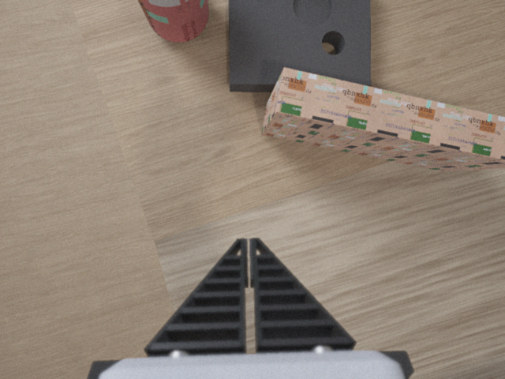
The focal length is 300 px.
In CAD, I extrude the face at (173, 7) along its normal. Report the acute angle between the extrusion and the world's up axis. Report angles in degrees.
roughly 90°
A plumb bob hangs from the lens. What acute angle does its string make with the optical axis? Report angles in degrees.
roughly 5°
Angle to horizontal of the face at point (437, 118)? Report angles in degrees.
roughly 0°
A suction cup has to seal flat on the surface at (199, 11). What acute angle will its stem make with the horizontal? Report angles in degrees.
roughly 0°
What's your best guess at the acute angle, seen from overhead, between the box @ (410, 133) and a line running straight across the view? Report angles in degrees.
roughly 11°
